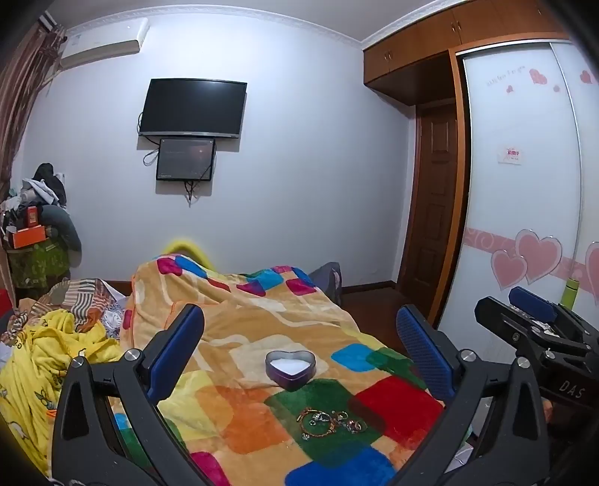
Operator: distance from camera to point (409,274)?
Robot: 2174 millimetres
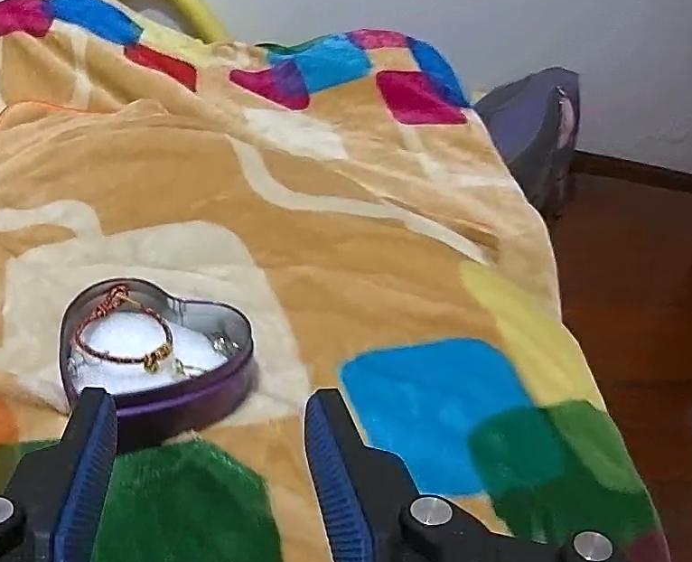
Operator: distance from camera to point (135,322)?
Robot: 289 millimetres
